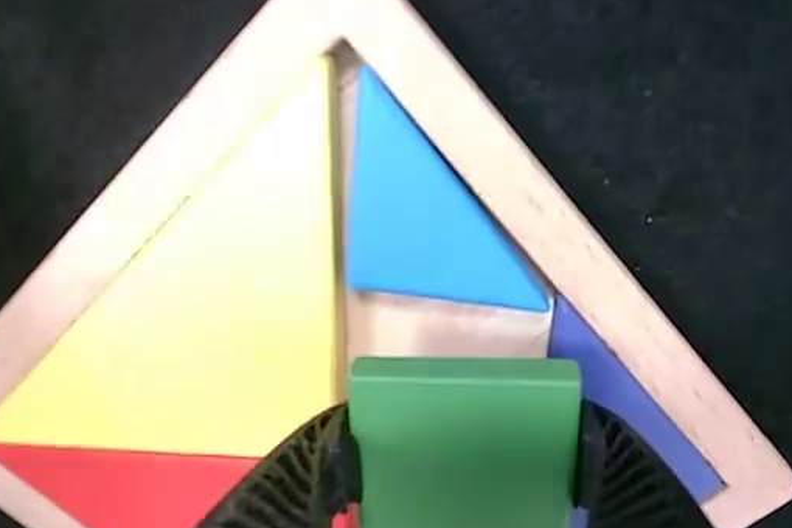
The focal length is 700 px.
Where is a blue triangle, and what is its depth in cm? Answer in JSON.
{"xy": [424, 205], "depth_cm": 11.4}
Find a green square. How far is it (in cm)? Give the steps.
Pixel: (465, 458)
Edge pixels: (359, 462), (578, 462)
Apparent size = 578 − 359 = 219 px
Physical size ≈ 3.7 cm
Depth = focal length × physical size / apparent size = 700 × 3.7 / 219 = 11.8 cm
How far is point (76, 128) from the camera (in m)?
0.11
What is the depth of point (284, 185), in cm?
11.3
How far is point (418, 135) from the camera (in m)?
0.11
